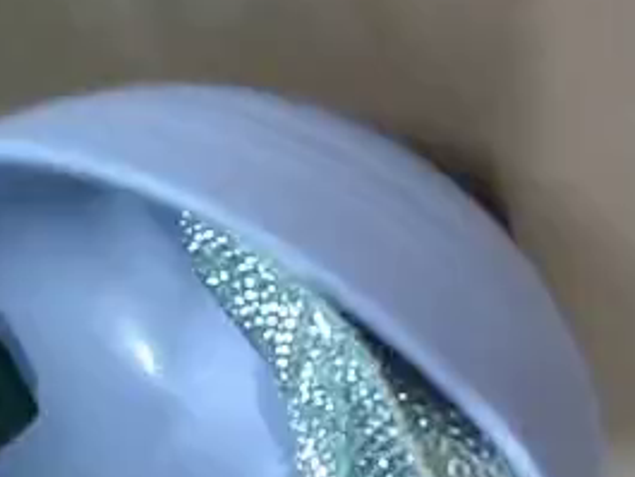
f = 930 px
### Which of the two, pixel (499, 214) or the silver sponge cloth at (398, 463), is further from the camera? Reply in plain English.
Pixel (499, 214) sits farther back.

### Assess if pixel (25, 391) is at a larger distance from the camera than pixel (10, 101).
No.

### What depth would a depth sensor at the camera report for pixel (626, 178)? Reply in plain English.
Approximately 6 in.

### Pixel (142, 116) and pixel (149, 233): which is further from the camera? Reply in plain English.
Pixel (149, 233), I'd say.

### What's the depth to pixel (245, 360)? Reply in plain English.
Pixel (245, 360) sits about 7 in away.

